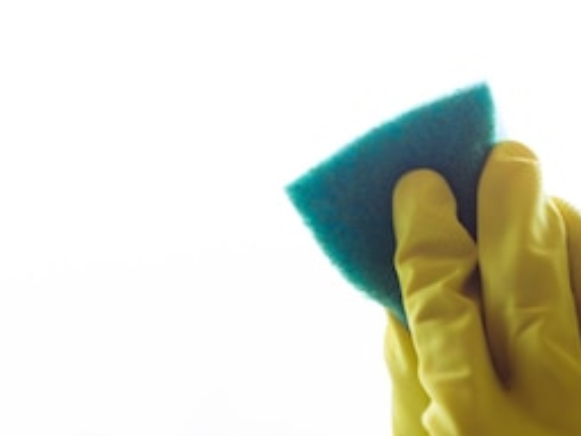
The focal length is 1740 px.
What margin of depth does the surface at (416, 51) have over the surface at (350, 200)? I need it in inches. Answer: 6.1in
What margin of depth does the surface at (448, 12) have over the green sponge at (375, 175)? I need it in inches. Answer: 6.2in
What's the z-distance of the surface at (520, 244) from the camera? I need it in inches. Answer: 18.1in
